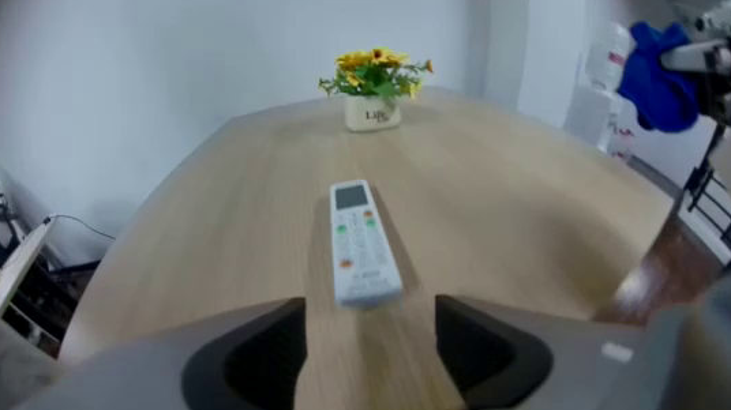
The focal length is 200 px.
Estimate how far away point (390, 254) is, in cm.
16.2
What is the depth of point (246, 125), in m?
0.605
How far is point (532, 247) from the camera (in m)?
0.167
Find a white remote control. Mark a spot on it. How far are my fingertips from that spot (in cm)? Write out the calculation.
Where the fingertips would meet: at (373, 292), depth ≈ 11.0 cm
White remote control: at (359, 240), depth ≈ 17.9 cm
Ahead = object depth − fingertip depth = 17.9 − 11.0 = 6.9 cm
Right of the fingertips ≈ -0.8 cm
Down from the fingertips ≈ -1.6 cm
Distance = √(ahead² + right² + down²) = √(6.9² + (-0.8)² + (-1.6)²) = 7.1 cm
